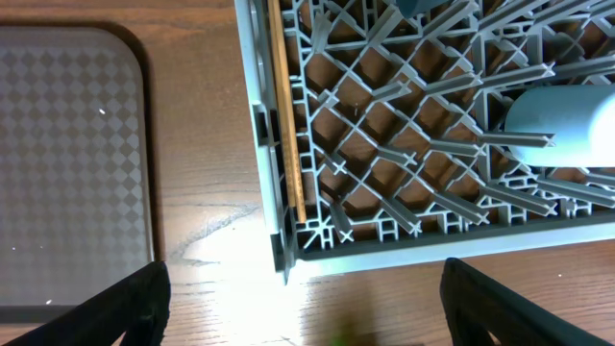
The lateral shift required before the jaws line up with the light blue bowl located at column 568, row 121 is 7.8 inches right.
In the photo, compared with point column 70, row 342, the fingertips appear higher.
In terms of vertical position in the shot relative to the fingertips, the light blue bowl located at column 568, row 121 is further up.
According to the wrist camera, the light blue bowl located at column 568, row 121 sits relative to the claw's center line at 0.3 inches up.
